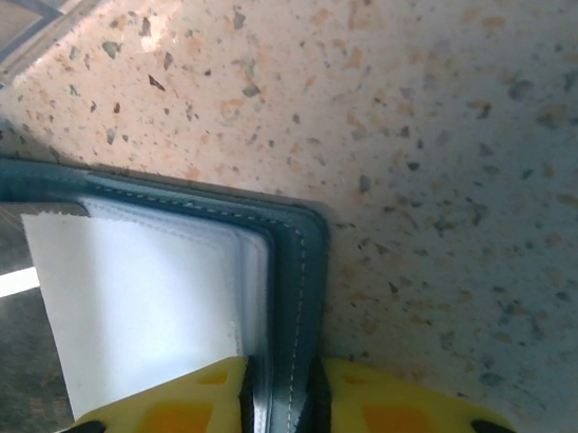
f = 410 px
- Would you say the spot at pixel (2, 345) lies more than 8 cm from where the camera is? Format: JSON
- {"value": true}
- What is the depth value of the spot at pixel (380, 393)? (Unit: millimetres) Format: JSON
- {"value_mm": 72}
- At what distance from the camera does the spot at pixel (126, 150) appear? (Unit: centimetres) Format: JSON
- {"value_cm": 9.0}
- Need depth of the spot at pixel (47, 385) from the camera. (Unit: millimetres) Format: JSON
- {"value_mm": 114}
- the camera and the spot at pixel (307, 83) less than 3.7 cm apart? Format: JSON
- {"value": false}
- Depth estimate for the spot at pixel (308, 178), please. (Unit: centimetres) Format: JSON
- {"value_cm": 7.7}
